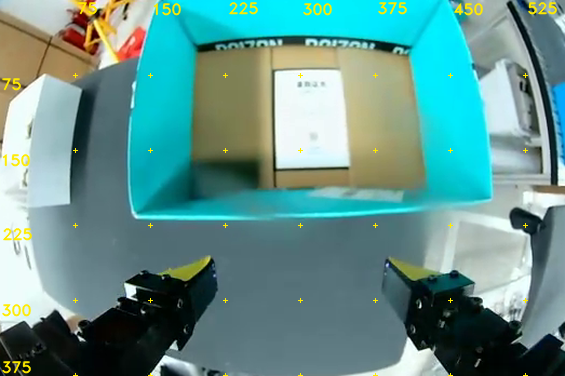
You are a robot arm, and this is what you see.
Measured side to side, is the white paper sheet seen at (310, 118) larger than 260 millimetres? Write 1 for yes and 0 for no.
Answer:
0
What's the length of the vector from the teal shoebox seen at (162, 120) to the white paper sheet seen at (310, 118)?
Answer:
218 millimetres.
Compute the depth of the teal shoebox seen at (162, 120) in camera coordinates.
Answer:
252 millimetres.
